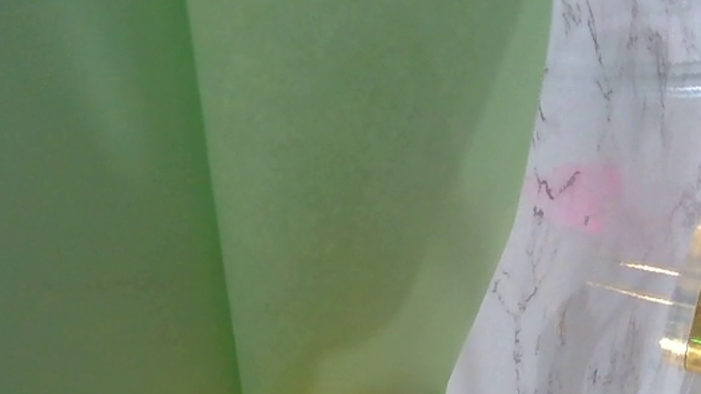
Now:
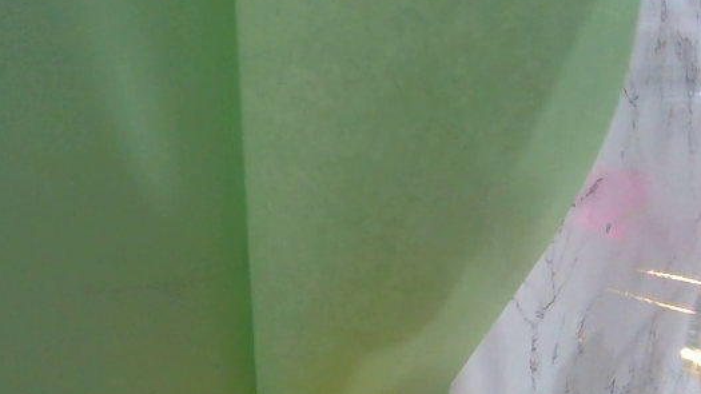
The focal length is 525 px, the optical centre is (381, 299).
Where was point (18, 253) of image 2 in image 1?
[0, 252]
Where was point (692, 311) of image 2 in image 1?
[669, 302]
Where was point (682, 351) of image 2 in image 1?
[661, 341]
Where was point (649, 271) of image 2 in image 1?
[627, 264]
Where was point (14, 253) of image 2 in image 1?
out of view
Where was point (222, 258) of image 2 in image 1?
[206, 255]
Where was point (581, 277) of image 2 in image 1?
[561, 269]
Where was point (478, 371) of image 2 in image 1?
[463, 364]
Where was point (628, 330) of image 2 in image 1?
[608, 321]
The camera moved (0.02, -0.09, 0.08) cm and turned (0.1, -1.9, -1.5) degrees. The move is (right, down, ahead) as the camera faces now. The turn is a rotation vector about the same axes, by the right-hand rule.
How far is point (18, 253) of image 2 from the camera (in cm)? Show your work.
Match in image 1: (0, 252)
Lens distortion: small
With the camera's turn undone = (0, 252) rotated by (-0.1, 1.9, 1.5) degrees = (27, 244)
Disparity in x = 27 − 18 = 9 px, too small to triangulate
Estimated depth ≈ 4.5 cm
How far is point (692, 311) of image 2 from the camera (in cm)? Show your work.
Match in image 1: (669, 302)
Lens distortion: small
With the camera's turn undone = (669, 302) rotated by (-0.1, 1.9, 1.5) degrees = (692, 311)
Disparity in x = 692 − 692 = 0 px, too small to triangulate
Estimated depth ≈ 32.5 cm
